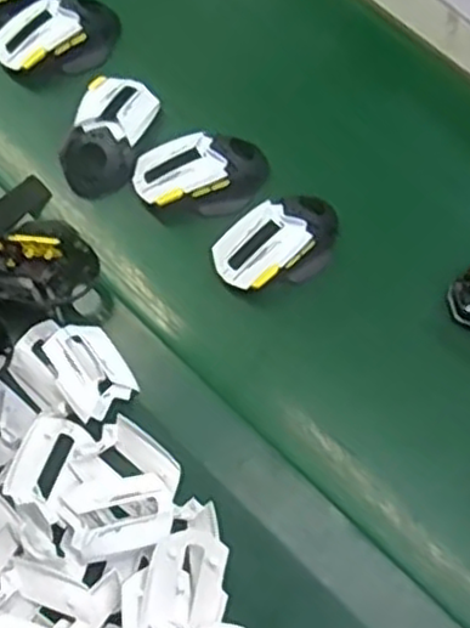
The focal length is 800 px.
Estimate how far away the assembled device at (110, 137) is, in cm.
73.5
